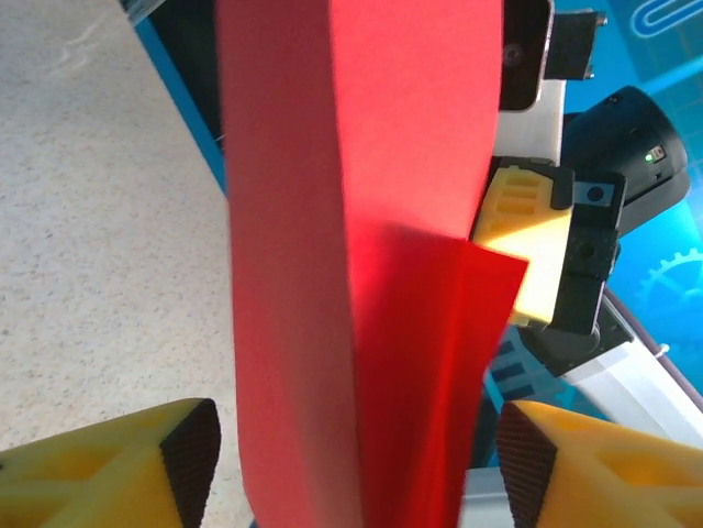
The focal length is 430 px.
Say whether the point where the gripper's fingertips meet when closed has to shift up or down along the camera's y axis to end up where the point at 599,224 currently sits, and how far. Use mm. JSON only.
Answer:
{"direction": "up", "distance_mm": 50}

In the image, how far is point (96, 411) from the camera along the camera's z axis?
1.184 feet

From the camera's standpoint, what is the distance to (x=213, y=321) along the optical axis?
0.540 m

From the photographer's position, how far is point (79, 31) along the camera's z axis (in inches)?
21.16

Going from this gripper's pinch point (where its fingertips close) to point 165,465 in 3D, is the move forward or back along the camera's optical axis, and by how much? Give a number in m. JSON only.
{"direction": "back", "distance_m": 0.021}

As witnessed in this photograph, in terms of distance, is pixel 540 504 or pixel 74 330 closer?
pixel 540 504

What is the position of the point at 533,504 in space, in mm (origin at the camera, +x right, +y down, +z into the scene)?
(34, 45, 79)

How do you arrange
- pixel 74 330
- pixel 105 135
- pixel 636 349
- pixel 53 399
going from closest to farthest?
pixel 636 349, pixel 53 399, pixel 74 330, pixel 105 135

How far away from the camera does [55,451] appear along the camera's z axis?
68 millimetres

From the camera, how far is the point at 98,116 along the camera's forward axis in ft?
1.660

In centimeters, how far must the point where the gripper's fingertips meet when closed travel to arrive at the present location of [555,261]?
7.5

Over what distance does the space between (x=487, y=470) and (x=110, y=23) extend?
0.747 m

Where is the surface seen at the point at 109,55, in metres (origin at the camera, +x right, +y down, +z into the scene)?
(-0.326, -0.279, 0.569)

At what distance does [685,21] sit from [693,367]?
1.713 feet

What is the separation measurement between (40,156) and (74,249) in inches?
3.87

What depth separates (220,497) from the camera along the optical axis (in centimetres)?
43.6

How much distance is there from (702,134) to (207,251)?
721 mm

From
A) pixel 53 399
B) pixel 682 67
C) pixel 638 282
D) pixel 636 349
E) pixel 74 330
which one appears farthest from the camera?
pixel 638 282

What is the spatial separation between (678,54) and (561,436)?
73.6 centimetres

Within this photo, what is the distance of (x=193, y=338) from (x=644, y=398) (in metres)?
0.439

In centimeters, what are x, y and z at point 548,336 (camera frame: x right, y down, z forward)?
(12.4, 4.6, 26.7)

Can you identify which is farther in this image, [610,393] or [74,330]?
[74,330]

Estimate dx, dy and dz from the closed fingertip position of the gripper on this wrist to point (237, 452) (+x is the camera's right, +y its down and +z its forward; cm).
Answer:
(-13.0, 18.0, 38.9)

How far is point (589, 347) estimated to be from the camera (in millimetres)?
268

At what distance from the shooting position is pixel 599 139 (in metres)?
0.225

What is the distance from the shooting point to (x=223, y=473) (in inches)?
17.85

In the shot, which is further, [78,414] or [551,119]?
[78,414]
